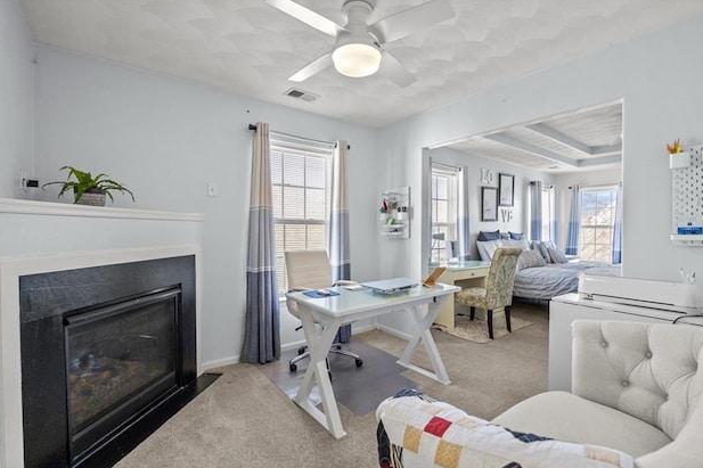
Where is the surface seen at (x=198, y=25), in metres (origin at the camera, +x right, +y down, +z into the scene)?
(-0.95, -1.29, 2.03)

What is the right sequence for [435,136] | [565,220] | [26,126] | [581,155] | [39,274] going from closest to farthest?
[39,274]
[26,126]
[435,136]
[581,155]
[565,220]

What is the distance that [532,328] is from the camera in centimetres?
412

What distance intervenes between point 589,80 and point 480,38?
2.86 ft

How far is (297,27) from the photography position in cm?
204

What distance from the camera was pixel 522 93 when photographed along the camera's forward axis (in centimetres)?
270

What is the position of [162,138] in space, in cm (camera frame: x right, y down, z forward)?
(-156, -79, 269)

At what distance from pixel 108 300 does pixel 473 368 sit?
111 inches

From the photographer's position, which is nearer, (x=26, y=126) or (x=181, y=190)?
(x=26, y=126)

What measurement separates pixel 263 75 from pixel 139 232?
5.08 feet

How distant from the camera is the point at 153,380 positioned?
2256 millimetres

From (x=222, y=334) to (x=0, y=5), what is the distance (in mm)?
2519

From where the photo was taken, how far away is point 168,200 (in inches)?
107

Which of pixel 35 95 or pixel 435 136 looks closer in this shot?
pixel 35 95

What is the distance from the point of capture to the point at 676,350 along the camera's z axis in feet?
3.99

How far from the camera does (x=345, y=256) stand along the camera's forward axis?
3669 millimetres

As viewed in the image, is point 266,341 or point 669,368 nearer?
point 669,368

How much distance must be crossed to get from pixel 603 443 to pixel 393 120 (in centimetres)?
337

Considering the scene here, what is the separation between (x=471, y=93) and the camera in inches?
120

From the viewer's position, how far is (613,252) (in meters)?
6.04

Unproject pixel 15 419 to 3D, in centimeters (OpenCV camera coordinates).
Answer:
(-141, 78, 135)

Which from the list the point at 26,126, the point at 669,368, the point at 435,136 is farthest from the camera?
the point at 435,136

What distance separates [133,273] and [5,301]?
2.35ft
